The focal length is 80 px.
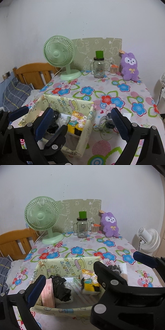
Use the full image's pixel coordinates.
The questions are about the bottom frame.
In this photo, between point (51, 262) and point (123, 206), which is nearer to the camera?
point (51, 262)

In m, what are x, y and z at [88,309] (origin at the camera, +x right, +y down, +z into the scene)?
(0.013, 0.108, 0.107)

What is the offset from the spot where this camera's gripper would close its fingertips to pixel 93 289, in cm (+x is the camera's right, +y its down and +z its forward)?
(3.9, 5.9, 4.4)

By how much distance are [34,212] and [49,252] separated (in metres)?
0.244

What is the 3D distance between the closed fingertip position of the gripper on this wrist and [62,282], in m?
0.092

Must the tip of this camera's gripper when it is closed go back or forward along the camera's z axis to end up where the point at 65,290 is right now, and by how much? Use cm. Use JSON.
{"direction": "forward", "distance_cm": 4.7}

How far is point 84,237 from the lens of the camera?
558 mm

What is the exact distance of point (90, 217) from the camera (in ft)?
2.065

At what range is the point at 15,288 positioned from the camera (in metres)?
0.202

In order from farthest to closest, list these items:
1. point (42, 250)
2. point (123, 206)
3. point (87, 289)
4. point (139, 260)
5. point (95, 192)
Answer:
point (123, 206) > point (95, 192) > point (42, 250) > point (87, 289) > point (139, 260)

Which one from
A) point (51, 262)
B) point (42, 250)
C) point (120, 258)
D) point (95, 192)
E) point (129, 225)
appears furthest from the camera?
point (129, 225)

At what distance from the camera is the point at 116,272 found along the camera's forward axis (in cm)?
24.9

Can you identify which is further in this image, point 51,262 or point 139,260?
point 51,262

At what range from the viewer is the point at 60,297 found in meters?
0.157

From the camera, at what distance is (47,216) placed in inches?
14.62

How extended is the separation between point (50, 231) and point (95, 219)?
0.389 m

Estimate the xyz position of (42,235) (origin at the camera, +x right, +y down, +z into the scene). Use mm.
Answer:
(-366, -119, 641)

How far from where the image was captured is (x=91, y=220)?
0.640 m

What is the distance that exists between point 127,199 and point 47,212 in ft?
2.277

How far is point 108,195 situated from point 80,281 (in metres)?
0.666

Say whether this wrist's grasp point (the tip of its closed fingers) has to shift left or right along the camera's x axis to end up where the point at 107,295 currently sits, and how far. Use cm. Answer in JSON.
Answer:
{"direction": "right", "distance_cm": 3.1}

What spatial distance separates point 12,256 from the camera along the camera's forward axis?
25.99 inches

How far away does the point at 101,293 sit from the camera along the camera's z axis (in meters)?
0.174

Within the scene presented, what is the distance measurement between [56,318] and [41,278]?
0.168m

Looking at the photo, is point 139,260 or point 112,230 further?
point 112,230

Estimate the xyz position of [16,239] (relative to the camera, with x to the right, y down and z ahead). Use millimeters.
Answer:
(-650, -99, 576)
